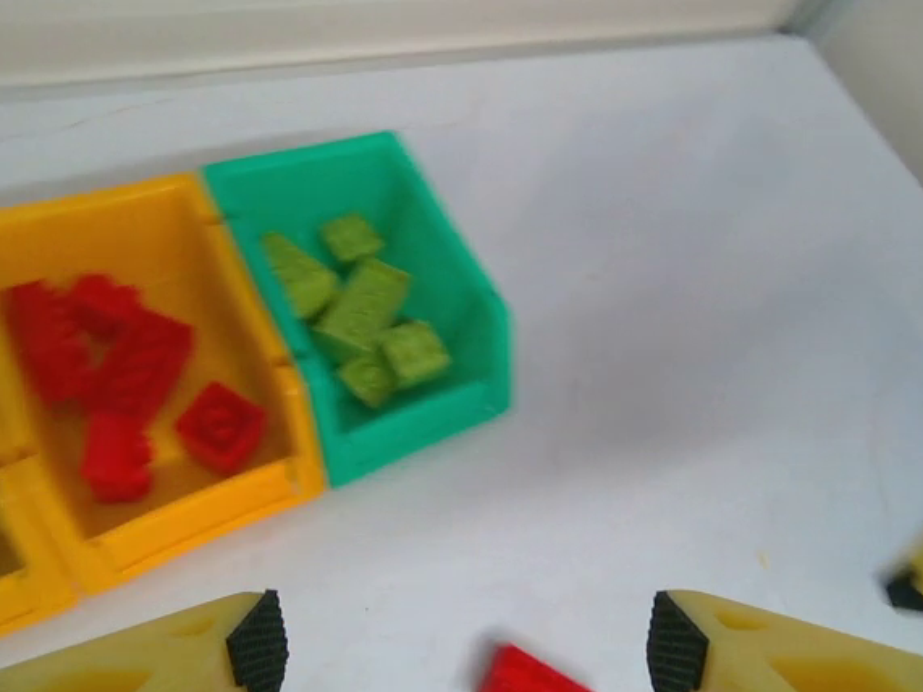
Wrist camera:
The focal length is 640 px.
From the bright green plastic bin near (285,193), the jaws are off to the right as seen in the photo.
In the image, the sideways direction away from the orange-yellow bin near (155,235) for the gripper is right.
